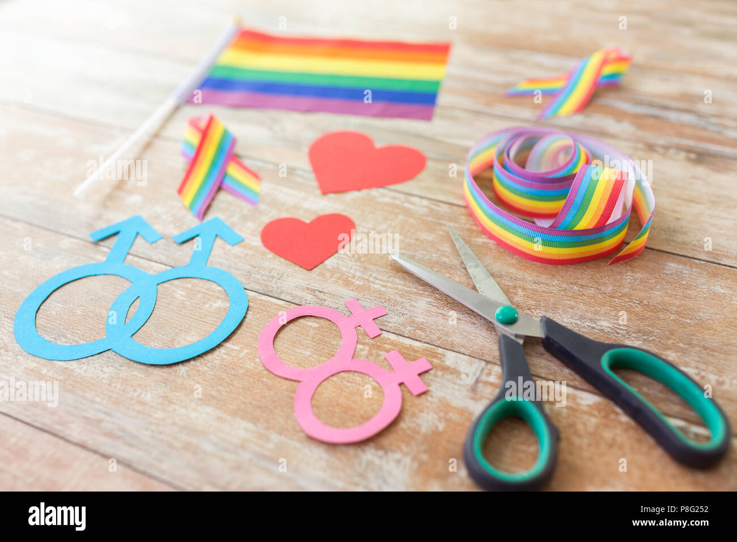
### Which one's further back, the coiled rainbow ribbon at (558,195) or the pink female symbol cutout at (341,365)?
The farther one is the coiled rainbow ribbon.

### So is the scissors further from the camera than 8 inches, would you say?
yep

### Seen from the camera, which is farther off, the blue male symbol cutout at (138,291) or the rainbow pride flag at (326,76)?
The rainbow pride flag is farther.

